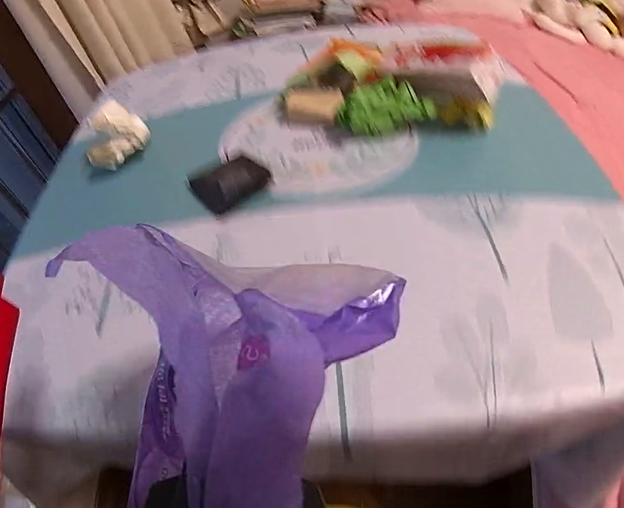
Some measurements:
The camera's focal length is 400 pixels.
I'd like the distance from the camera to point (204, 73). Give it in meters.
0.549 meters
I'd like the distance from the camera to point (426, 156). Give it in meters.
0.350 meters
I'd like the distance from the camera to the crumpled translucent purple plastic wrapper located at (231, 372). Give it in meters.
0.071 meters
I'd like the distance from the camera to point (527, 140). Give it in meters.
0.362 meters
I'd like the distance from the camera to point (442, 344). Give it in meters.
0.232 meters
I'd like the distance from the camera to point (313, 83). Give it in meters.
0.394 meters
